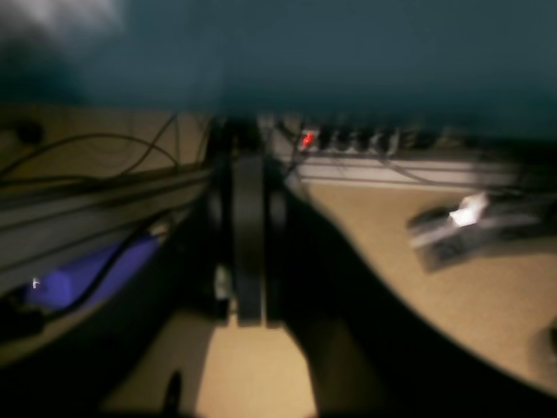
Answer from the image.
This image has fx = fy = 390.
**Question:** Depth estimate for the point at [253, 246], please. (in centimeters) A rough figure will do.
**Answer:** 9 centimeters.

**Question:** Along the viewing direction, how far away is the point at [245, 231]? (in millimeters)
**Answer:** 93 millimeters.

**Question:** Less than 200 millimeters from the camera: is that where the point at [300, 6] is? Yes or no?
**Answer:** Yes.

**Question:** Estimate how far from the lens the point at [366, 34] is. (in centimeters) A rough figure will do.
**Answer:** 16 centimeters.

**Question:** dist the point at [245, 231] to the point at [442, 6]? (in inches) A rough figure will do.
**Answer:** 5 inches.

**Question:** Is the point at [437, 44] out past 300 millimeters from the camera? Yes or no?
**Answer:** No.

